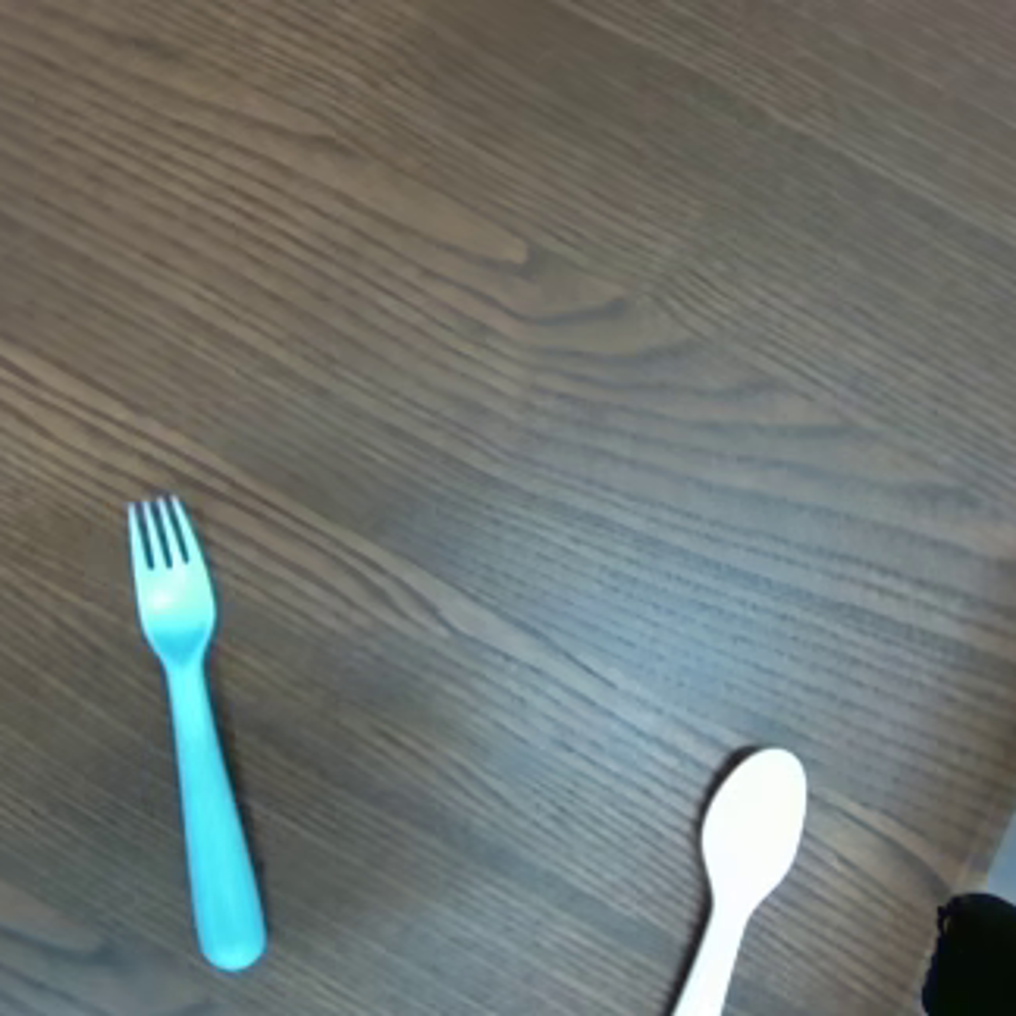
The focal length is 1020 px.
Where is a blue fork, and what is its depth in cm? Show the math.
Pixel: (167, 562)
Edges: (160, 500), (233, 971)
Apparent size = sqrt((233 - 160)^2 + (971 - 500)^2) = 477 px
Physical size ≈ 15.9 cm
Distance from the camera = focal length * physical size / apparent size = 1020 * 15.9 / 477 = 34.0 cm
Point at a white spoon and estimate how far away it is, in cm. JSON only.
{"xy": [754, 820], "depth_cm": 34.7}
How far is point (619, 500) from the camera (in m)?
0.362
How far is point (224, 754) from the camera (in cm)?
34.9
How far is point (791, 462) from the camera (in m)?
0.366
